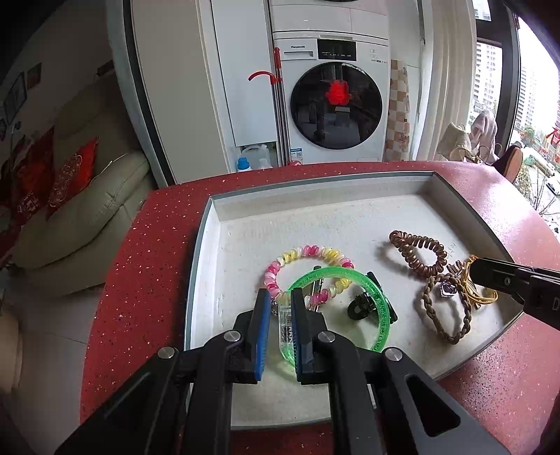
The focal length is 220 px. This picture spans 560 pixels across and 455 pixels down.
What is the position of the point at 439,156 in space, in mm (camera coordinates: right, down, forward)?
(865, -460, 897)

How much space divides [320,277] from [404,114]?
133.7 centimetres

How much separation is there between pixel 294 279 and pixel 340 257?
0.043 metres

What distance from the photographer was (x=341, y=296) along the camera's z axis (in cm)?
16.2

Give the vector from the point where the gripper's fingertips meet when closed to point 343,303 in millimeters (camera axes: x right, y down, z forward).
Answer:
(48, 15, 28)

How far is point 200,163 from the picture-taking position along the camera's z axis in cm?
81.6

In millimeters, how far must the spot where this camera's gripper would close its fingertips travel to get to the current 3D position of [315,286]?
34

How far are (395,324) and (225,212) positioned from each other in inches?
7.90

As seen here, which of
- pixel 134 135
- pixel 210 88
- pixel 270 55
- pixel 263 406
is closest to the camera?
pixel 263 406

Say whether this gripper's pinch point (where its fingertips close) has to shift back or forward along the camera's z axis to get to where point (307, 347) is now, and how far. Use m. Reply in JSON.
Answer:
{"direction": "back", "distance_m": 0.056}

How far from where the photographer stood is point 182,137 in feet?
2.364

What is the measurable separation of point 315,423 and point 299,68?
1.132 meters

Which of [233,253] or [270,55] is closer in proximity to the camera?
[233,253]

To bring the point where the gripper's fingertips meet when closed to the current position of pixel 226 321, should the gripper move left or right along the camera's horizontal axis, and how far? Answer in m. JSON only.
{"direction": "left", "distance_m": 0.043}

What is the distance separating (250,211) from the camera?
238 millimetres

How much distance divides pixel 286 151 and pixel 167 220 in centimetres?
84.1

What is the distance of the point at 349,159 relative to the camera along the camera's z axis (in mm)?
1147

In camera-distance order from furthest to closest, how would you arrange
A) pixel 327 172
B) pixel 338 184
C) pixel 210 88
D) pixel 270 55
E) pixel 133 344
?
pixel 270 55 → pixel 210 88 → pixel 327 172 → pixel 338 184 → pixel 133 344

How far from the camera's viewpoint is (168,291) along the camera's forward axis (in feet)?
0.612

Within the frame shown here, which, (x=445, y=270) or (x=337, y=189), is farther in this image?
(x=337, y=189)

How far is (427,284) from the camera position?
149 mm

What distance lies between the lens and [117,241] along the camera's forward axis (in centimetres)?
62.1

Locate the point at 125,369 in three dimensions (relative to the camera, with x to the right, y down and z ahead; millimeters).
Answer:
(-140, 116, 128)

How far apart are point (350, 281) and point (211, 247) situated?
13.3 cm

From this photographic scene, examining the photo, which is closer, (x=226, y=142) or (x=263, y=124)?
(x=226, y=142)

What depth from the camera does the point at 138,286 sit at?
0.192 meters

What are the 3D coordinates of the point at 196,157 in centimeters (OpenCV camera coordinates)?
(-35.3, -33.7, 79.5)
